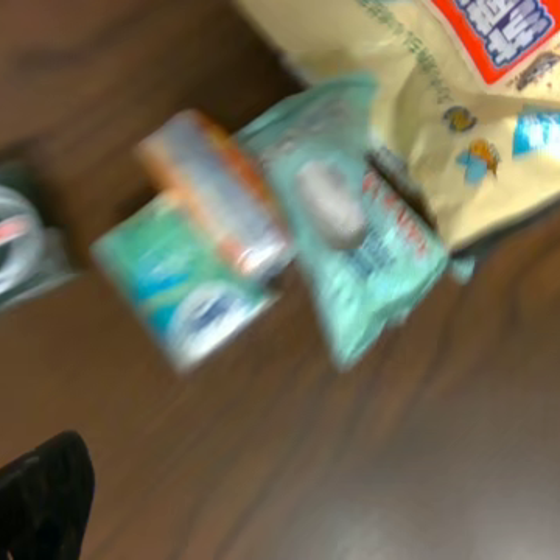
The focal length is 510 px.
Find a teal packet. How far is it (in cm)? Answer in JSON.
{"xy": [198, 304], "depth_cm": 24.4}
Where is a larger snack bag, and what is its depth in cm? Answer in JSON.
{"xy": [515, 106], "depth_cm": 21.9}
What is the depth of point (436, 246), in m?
0.234
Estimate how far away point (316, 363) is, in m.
0.267
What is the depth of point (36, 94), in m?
0.278
